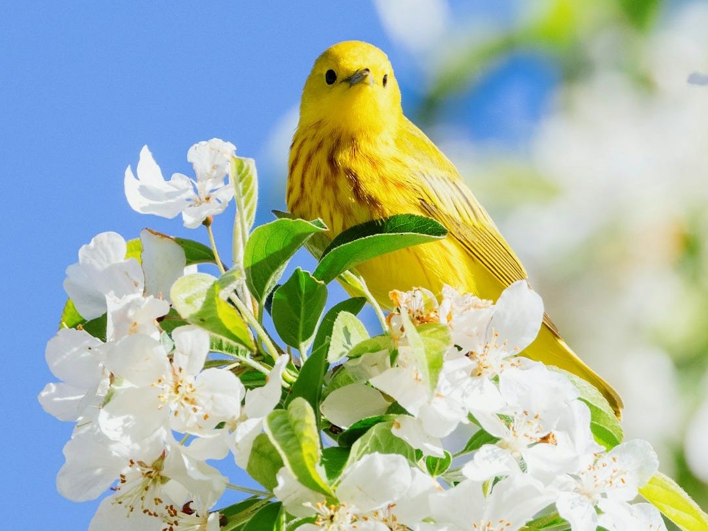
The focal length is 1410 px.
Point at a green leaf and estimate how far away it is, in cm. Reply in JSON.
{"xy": [376, 242], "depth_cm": 38.0}
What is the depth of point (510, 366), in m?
0.38
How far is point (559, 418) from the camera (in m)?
0.37
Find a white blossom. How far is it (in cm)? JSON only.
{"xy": [168, 387], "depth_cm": 35.7}
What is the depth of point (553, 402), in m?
0.37
